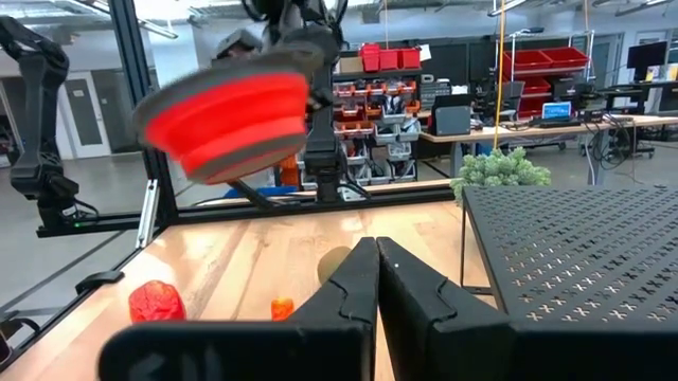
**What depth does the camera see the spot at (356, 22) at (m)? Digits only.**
4.772

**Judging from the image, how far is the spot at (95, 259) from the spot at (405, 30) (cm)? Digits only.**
456.3

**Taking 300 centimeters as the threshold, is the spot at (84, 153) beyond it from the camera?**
yes

